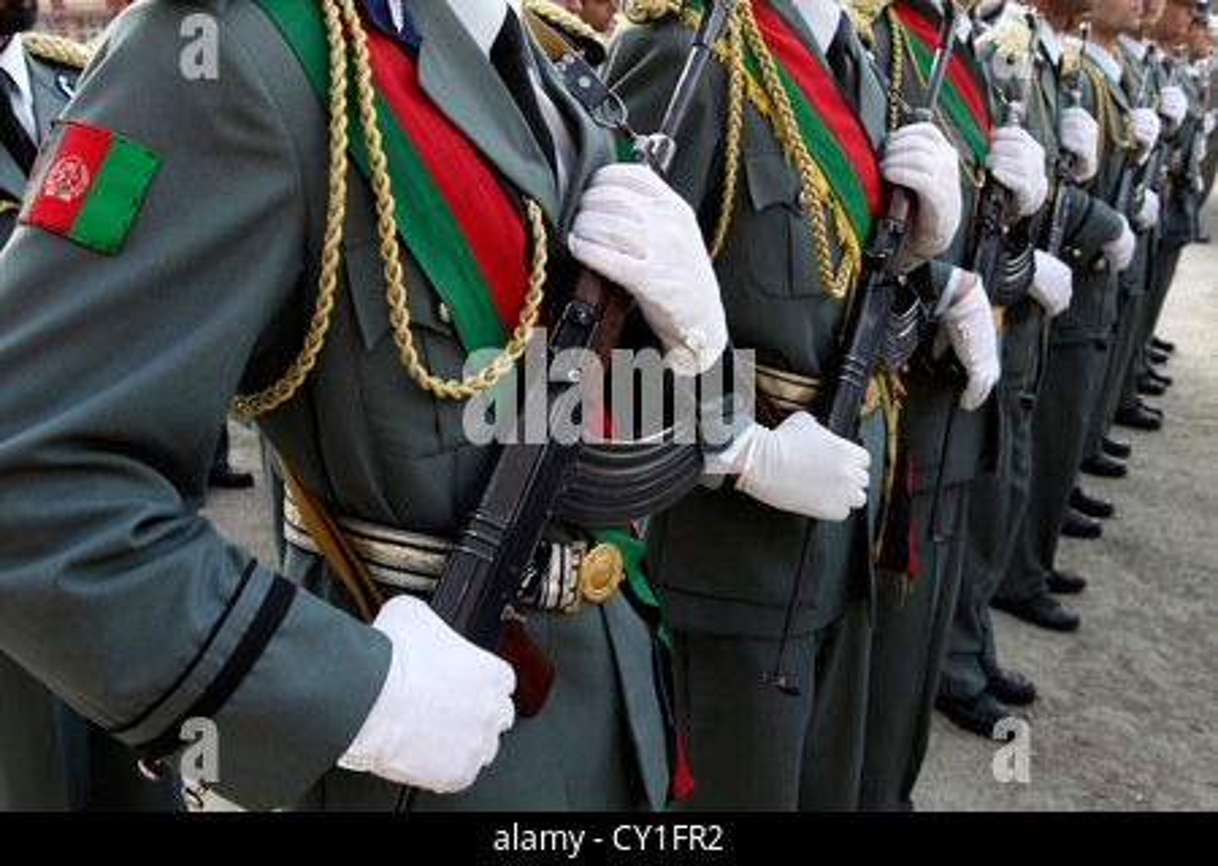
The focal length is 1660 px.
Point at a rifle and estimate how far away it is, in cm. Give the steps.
Position in the image: (991, 263)
Endpoints: (932, 539), (1040, 20)
Apparent size = √((1040 − 932)² + (539 − 20)²) = 530 px
Actual size ≈ 71.4 cm
Depth = focal length × actual size / apparent size = 1660 × 71.4 / 530 = 223.6 cm
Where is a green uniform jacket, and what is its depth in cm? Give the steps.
Position in the image: (1081, 212)
Endpoints: (1000, 472), (1010, 6)
Apparent size = √((1010 − 1000)² + (472 − 6)²) = 466 px
Actual size ≈ 73.3 cm
Depth = focal length × actual size / apparent size = 1660 × 73.3 / 466 = 261.1 cm
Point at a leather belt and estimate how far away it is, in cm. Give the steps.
Position in the image: (431, 558)
Endpoints: (285, 534), (618, 585)
Apparent size = √((618 − 285)² + (585 − 534)²) = 337 px
Actual size ≈ 27.0 cm
Depth = focal length × actual size / apparent size = 1660 × 27.0 / 337 = 133.0 cm
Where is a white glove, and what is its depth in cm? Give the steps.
Position in the image: (653, 261)
Endpoints: (599, 171), (713, 363)
Apparent size = √((713 − 599)² + (363 − 171)²) = 223 px
Actual size ≈ 18.3 cm
Depth = focal length × actual size / apparent size = 1660 × 18.3 / 223 = 136.2 cm
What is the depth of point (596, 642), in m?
1.368
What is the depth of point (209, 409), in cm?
114.8
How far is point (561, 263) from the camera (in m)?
1.344
